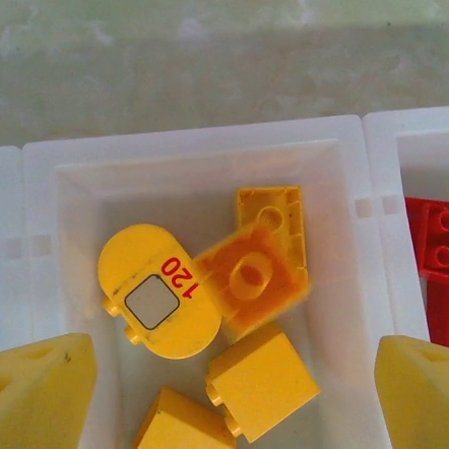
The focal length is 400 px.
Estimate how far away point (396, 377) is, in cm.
8.3
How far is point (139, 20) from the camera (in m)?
0.23
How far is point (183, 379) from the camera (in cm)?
20.2
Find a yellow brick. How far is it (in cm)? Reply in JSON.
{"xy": [261, 380], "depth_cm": 17.5}
